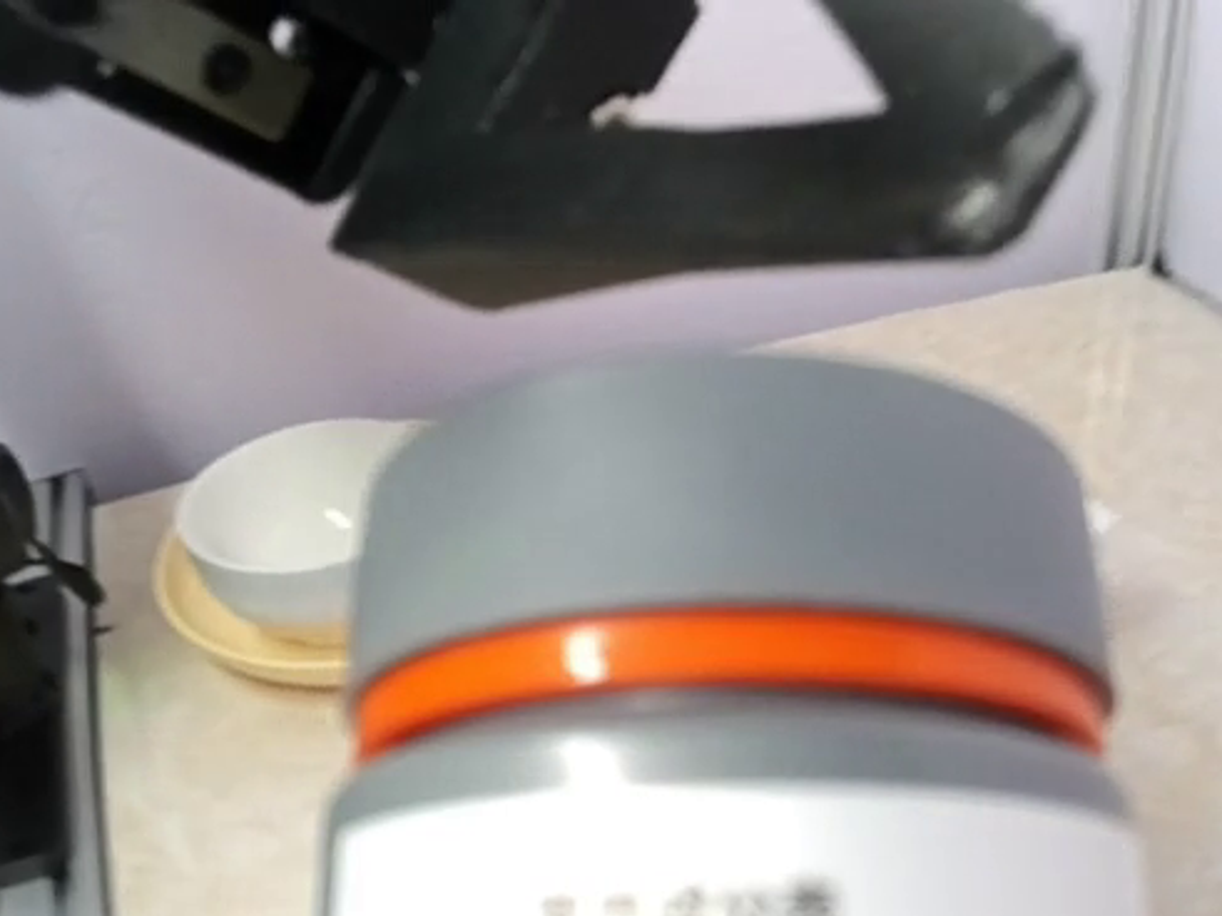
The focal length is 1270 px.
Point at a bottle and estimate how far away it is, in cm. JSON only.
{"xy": [737, 884], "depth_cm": 5.5}
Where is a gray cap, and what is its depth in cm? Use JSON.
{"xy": [678, 484], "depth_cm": 6.2}
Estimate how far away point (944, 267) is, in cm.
85.2
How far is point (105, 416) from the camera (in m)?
0.67
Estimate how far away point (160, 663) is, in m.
0.55
